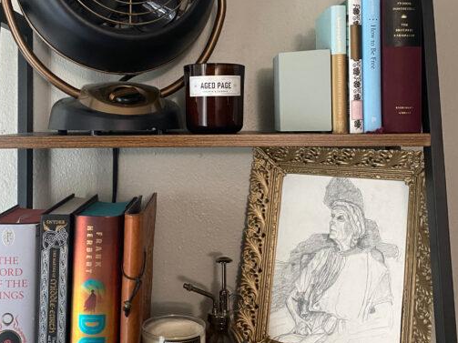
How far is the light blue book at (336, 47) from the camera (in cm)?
82.2
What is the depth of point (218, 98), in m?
0.798
